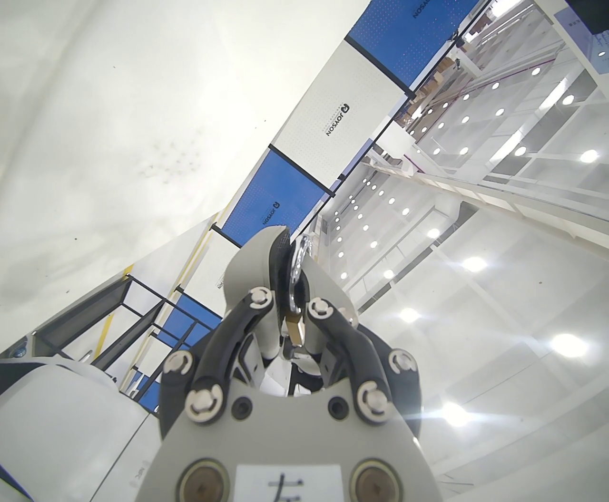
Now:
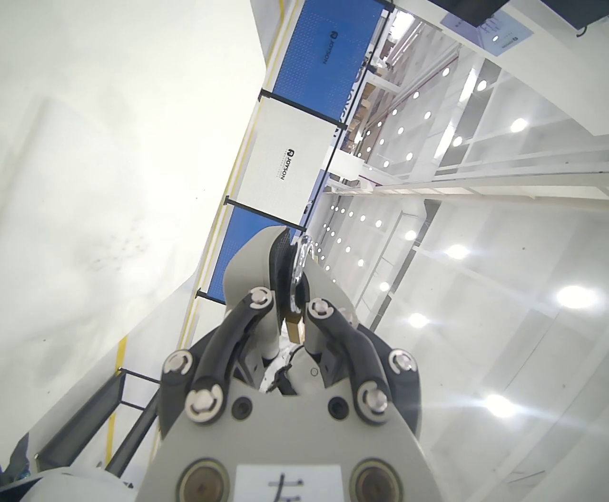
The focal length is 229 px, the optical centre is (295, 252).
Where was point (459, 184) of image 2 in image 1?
[504, 197]
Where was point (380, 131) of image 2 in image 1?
[443, 114]
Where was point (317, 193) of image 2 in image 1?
[357, 162]
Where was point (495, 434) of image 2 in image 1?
[441, 437]
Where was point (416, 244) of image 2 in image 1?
[435, 243]
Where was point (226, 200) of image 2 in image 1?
hidden
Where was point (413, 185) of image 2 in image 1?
[456, 183]
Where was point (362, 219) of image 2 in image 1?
[390, 202]
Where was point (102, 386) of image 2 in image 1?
[108, 286]
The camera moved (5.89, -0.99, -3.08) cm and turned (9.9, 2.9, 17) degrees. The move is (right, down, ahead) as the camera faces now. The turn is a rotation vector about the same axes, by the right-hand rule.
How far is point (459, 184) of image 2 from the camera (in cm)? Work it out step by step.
In image 1: (504, 197)
Lens distortion: too large to triangulate
Depth by eye ≈ 764.2 cm
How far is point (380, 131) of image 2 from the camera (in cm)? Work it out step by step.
In image 1: (443, 114)
Lens distortion: too large to triangulate
Depth by eye ≈ 1275.8 cm
